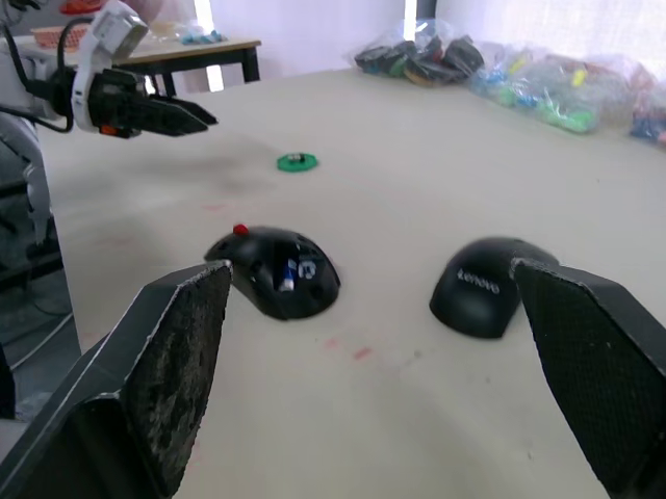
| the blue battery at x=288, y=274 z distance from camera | 26.4 centimeters |
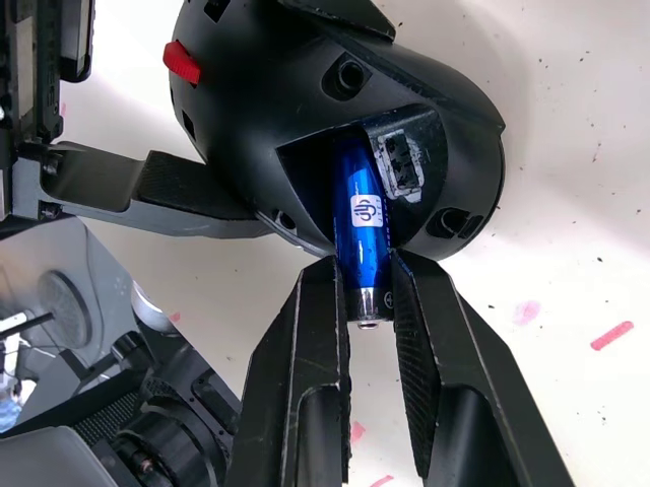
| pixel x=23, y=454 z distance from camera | 24.0 centimeters |
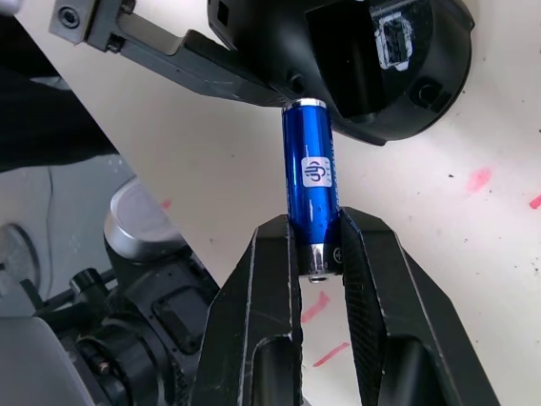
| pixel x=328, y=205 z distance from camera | 9.4 centimeters |
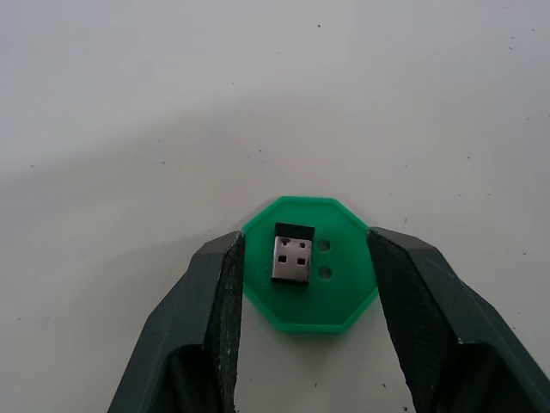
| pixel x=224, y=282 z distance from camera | 7.2 centimeters |
